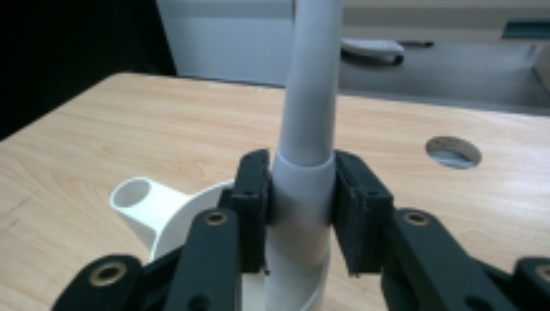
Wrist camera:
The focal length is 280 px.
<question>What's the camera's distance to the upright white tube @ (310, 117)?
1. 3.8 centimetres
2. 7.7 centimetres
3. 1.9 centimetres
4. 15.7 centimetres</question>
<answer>2. 7.7 centimetres</answer>
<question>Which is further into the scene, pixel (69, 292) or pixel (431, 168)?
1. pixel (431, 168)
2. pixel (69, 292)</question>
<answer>1. pixel (431, 168)</answer>
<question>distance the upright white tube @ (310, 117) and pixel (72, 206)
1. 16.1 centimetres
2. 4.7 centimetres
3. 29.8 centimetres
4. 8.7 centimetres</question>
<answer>3. 29.8 centimetres</answer>
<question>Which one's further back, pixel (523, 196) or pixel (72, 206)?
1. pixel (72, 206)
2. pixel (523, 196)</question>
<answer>1. pixel (72, 206)</answer>
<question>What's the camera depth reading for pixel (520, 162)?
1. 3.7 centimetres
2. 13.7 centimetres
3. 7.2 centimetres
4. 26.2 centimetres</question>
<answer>4. 26.2 centimetres</answer>
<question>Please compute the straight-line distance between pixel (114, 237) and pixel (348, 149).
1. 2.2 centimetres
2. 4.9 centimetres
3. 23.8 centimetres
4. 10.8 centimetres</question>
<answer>3. 23.8 centimetres</answer>
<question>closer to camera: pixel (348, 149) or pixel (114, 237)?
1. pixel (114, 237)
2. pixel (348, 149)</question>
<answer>1. pixel (114, 237)</answer>
